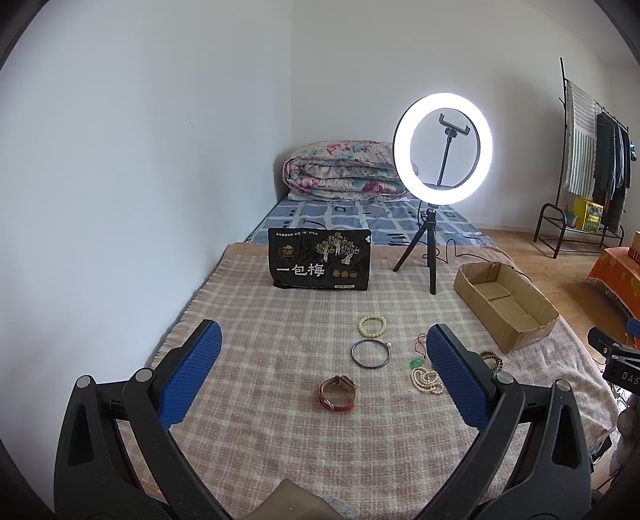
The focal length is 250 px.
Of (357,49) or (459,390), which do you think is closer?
(459,390)

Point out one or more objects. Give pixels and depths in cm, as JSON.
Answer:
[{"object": "watch", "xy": [336, 393], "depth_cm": 34.9}]

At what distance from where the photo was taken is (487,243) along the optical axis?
0.841 metres

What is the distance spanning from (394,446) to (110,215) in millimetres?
555

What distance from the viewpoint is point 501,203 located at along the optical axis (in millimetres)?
1701

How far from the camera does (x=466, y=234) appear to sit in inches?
36.46

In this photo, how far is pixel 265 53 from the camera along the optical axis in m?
0.861

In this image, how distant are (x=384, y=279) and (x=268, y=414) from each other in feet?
1.436

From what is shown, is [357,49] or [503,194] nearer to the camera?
[357,49]

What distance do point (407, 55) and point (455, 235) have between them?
1.393 meters

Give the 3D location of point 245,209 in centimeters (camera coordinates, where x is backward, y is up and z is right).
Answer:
(-91.1, 19.2, -28.8)

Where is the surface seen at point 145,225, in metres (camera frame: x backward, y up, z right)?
(-0.389, 0.063, -0.337)

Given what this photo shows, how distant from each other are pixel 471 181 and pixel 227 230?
72.5 cm

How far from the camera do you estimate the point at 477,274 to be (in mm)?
567

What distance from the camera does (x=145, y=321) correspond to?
391 millimetres

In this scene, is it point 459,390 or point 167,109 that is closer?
point 459,390

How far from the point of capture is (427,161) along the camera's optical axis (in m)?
1.657

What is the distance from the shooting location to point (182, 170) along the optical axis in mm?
490
